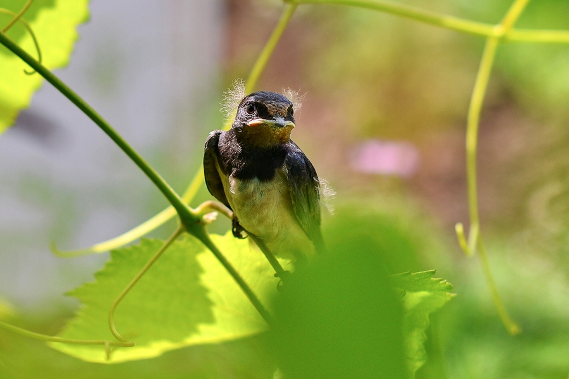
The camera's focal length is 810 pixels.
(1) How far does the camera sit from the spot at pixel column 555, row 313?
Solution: 627 mm
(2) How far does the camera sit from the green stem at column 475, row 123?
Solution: 481 mm
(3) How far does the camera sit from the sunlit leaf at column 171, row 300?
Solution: 365 mm
